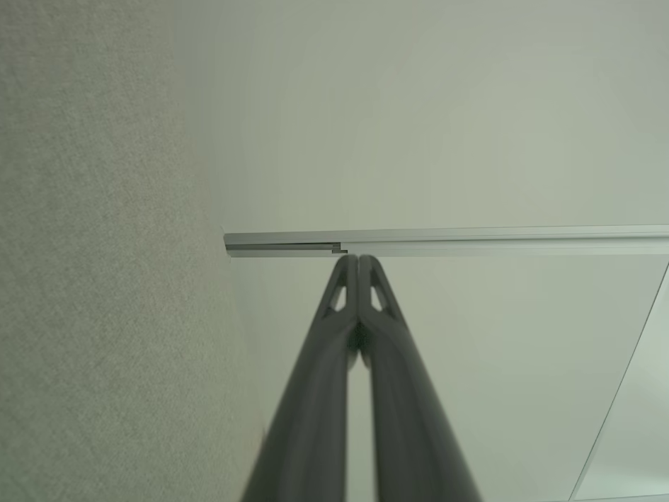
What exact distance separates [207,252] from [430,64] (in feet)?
1.581

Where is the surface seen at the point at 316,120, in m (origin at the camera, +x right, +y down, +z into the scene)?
(-0.032, -0.239, 0.631)

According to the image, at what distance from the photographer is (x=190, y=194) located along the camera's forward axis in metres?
0.328

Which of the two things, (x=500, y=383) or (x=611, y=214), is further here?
(x=500, y=383)

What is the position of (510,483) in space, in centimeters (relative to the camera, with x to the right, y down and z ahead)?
(51.4, 68.3, 96.8)

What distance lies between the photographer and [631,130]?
22.66 inches

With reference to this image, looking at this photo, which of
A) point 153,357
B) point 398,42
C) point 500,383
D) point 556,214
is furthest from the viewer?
point 500,383

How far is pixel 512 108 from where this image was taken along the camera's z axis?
23.11 inches

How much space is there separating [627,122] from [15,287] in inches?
32.83

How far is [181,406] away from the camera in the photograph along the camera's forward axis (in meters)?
0.302

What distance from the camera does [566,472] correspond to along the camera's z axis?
36.92 inches

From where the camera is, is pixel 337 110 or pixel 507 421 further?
pixel 507 421

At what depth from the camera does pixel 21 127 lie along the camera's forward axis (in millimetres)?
168

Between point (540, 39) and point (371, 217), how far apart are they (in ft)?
1.409

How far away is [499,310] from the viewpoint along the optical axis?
28.80 inches

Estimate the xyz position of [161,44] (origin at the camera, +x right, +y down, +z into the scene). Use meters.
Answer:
(-0.138, -0.166, 0.281)

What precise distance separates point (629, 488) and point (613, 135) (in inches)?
41.92

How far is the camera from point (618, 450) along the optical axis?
0.878 m

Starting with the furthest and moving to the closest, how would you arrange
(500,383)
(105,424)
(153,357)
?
(500,383)
(153,357)
(105,424)

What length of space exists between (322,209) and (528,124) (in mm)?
420

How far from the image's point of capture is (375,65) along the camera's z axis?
58.1 cm

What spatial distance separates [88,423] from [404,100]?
600 mm

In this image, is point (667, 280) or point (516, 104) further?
point (667, 280)
